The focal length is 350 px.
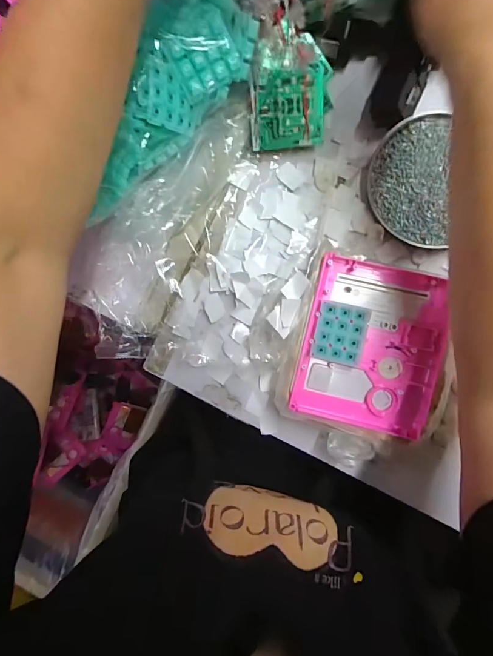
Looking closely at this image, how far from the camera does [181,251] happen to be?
1.298 feet

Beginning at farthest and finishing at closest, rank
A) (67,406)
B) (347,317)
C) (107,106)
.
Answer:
1. (67,406)
2. (347,317)
3. (107,106)

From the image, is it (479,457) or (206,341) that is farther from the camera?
(206,341)

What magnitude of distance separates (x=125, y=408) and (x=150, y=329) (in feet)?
2.13

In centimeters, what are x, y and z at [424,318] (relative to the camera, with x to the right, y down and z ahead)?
(17.9, -1.0, 35.9)

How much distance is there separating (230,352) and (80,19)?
297 mm

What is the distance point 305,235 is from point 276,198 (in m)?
0.05

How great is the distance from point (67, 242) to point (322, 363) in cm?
25.8

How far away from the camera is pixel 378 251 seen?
391 millimetres

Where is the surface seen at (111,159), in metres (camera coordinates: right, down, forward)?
(-0.121, -0.152, 0.317)

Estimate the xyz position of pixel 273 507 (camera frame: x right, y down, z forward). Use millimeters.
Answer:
(21, 141, 277)

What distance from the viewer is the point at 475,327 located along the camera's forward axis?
247mm

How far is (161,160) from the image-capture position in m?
0.35

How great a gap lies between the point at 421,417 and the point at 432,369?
0.160ft

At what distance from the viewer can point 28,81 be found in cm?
18.8

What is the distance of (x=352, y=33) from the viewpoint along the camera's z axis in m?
0.37

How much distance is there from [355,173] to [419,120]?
7.7 cm

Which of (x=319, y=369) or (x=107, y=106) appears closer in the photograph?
(x=107, y=106)

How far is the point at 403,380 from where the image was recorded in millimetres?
361

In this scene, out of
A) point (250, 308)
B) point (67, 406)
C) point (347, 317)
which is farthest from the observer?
point (67, 406)

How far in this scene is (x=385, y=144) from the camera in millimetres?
371

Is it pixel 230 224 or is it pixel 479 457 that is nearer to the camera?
pixel 479 457

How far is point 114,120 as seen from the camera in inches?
9.50
